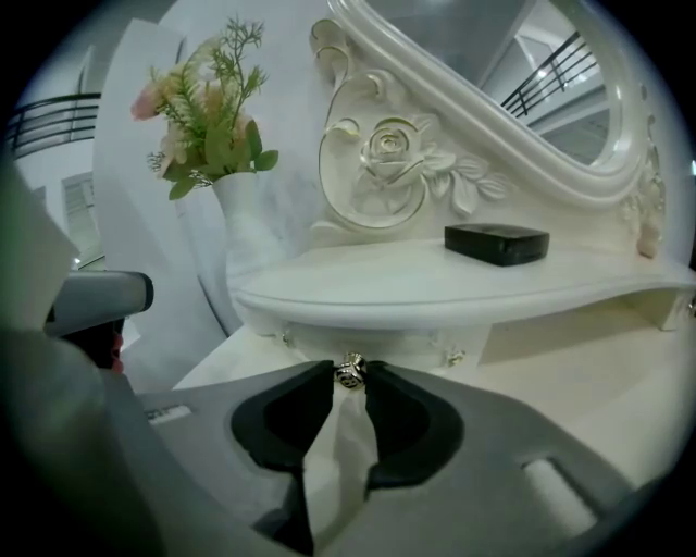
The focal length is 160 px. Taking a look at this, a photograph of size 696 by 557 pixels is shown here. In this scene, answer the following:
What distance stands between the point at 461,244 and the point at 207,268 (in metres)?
0.581

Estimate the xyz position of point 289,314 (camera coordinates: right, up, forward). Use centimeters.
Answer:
(-3.3, -2.0, 8.6)

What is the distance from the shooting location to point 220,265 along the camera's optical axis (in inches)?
14.56

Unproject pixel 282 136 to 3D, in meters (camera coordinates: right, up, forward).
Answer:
(-0.101, 0.214, 0.192)

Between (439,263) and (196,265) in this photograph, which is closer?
(439,263)

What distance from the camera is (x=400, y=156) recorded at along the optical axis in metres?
0.127

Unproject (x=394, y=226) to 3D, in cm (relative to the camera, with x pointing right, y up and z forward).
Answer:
(4.9, 5.6, 17.3)

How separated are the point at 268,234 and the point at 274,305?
0.123m

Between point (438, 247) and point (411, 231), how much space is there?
4.5cm

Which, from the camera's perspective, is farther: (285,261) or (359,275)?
(285,261)

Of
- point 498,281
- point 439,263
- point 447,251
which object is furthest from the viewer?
point 447,251

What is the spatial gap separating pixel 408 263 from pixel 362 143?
147 mm

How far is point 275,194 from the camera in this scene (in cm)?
23.6

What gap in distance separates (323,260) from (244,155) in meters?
0.148

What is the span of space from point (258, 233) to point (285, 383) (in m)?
0.163

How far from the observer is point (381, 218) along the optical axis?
17.6cm

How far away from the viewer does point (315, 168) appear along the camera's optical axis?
0.204 meters

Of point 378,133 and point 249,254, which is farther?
point 249,254

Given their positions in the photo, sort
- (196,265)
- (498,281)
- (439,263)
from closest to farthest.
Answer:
(498,281) → (439,263) → (196,265)

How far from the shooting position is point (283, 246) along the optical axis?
8.12 inches

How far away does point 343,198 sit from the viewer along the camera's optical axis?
17.9 cm

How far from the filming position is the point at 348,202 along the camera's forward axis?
18.1cm

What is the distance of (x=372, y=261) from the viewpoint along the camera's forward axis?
12.7 centimetres
